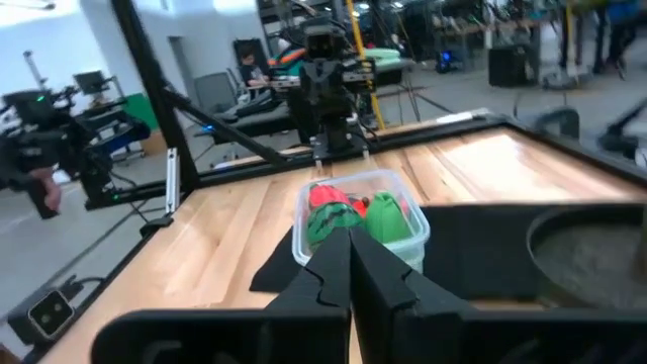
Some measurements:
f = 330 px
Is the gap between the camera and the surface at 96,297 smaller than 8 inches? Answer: nope
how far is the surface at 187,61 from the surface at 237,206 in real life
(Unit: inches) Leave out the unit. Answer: 176.8
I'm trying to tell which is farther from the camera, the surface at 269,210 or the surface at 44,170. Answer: surface at 44,170
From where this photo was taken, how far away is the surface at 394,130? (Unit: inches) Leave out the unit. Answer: 31.6
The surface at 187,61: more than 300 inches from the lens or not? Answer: nope
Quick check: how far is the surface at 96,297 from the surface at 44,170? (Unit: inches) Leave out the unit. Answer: 17.8
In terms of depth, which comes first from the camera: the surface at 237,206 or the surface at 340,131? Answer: surface at 237,206
